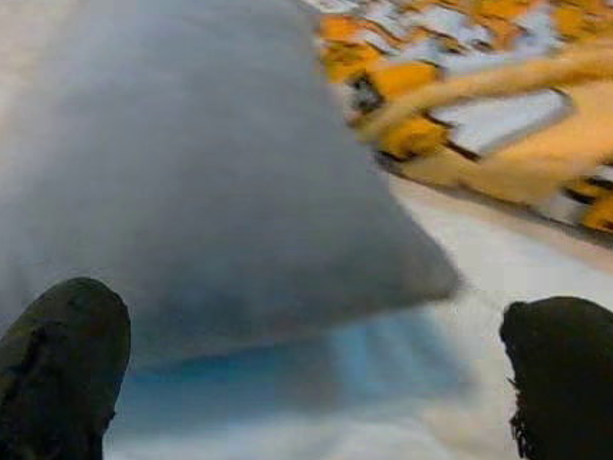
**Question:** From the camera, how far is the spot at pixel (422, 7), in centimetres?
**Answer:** ~75.4 cm

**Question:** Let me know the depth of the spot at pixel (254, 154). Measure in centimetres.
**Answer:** ~27.0 cm

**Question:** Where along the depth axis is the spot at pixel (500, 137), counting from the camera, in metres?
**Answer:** ~0.409 m

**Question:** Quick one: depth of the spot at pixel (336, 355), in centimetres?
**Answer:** ~33.7 cm

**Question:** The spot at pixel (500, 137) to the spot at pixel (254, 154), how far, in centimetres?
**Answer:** ~21.1 cm

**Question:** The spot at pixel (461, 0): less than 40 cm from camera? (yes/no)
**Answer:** no

